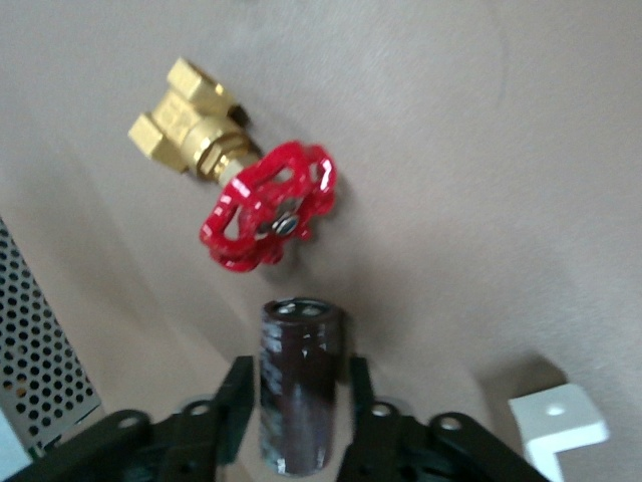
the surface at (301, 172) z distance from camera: 11 centimeters
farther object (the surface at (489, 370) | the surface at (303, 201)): the surface at (489, 370)
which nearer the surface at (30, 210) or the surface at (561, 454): the surface at (561, 454)
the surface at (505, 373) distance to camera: 15 centimeters
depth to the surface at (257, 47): 15 centimeters
